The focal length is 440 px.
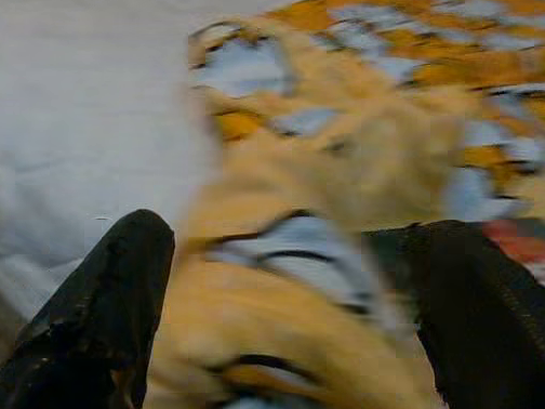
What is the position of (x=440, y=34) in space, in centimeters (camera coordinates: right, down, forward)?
(32.4, -32.9, 86.6)

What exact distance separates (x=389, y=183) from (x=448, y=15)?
75.0 centimetres

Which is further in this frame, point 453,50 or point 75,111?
point 453,50

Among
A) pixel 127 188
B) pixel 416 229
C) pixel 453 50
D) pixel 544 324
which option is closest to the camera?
pixel 544 324

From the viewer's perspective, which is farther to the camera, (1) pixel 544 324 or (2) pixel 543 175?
(2) pixel 543 175

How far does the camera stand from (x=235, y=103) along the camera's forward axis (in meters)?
0.499

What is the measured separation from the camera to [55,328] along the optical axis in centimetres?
6.0

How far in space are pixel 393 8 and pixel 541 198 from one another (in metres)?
0.683

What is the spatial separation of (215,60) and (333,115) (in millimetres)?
219

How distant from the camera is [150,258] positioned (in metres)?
0.086

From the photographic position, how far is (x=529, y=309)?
6.7 centimetres

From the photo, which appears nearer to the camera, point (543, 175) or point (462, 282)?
point (462, 282)

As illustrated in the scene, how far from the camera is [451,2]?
107.3 centimetres

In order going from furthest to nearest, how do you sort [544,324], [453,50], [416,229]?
[453,50] → [416,229] → [544,324]

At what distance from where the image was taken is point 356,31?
0.826 metres

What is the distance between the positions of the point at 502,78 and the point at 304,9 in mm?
413

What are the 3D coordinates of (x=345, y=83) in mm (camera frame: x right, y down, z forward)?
(88, -148, 549)

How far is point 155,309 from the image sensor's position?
0.088 metres

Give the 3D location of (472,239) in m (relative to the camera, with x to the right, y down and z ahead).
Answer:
(0.038, 0.007, 0.086)

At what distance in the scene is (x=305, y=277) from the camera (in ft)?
0.839

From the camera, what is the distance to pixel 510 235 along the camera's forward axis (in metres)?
0.392
